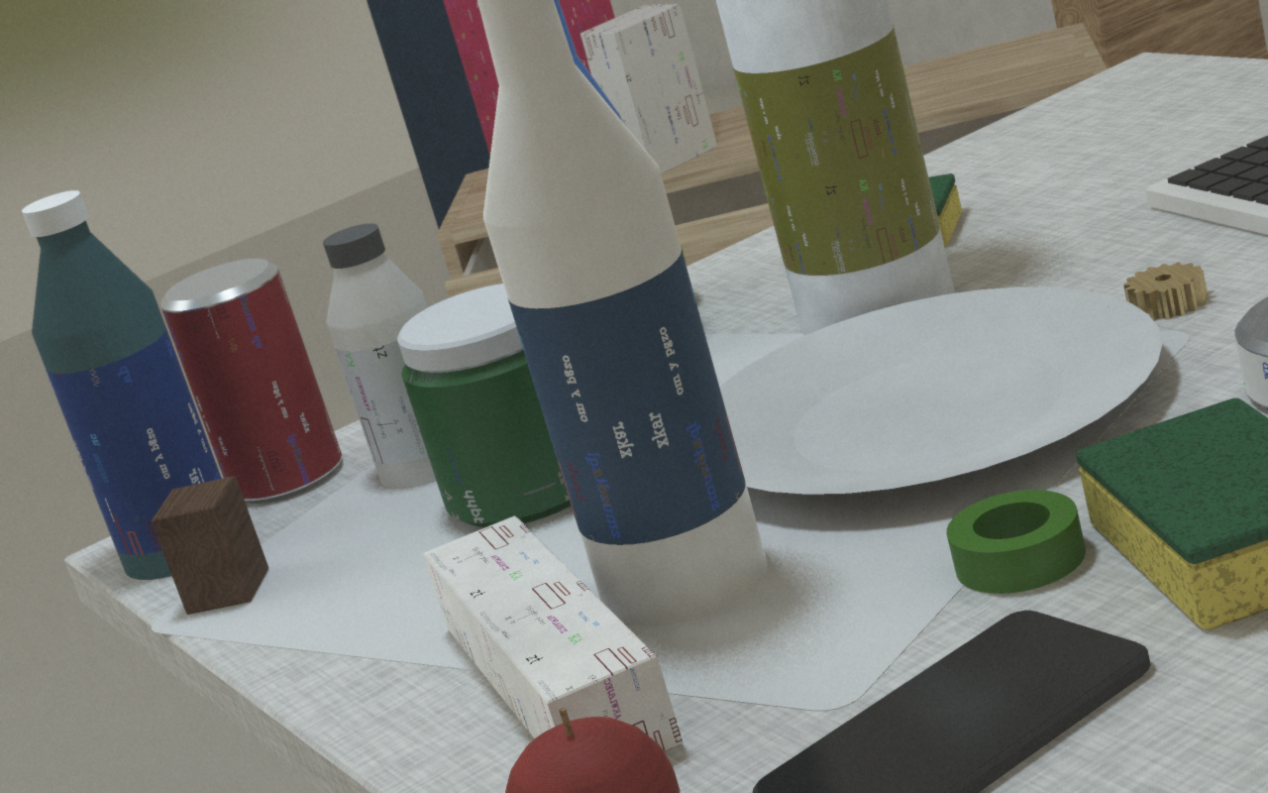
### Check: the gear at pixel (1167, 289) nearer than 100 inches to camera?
yes

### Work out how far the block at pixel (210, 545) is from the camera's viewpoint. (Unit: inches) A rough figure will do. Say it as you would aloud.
forty-three inches

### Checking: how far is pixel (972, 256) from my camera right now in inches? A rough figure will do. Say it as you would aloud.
fifty inches

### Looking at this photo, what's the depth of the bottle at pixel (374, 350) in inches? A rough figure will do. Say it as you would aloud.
forty-five inches

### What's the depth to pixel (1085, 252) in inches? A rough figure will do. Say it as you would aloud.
forty-nine inches

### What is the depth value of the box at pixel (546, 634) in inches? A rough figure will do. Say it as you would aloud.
thirty-five inches

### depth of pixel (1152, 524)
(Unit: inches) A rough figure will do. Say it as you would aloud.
thirty-three inches

